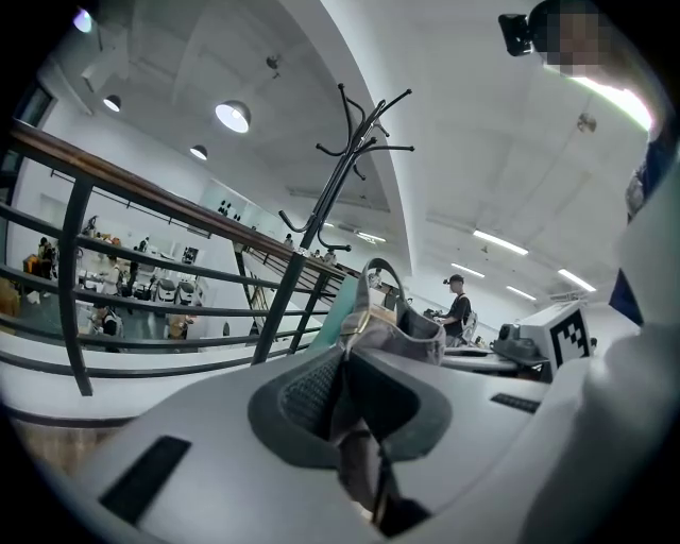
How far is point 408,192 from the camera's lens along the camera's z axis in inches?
81.21

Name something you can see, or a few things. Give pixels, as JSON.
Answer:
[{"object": "hooks", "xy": [356, 128]}, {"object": "cap", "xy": [456, 278]}]

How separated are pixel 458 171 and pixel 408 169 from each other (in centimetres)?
137.7

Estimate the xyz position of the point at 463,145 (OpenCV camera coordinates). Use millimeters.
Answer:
(1828, -1897, 1679)

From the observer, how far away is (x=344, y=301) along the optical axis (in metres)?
1.402

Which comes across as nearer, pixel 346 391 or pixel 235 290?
pixel 346 391

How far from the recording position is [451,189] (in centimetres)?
268.2

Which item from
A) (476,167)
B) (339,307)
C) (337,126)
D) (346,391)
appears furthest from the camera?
(337,126)

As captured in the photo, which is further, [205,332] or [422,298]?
[422,298]

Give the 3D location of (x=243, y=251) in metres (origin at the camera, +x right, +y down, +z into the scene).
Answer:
(-4.020, -0.812, 5.953)

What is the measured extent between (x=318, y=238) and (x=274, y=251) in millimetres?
384

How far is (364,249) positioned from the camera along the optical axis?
630.2 cm

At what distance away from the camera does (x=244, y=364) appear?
0.846 metres

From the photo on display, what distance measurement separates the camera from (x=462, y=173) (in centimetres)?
217.5

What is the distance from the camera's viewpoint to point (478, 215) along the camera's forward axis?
9.334 feet

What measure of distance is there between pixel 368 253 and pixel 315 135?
445.5 cm

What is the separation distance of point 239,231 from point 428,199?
3.954 m

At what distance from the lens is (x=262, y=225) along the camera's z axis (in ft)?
20.788
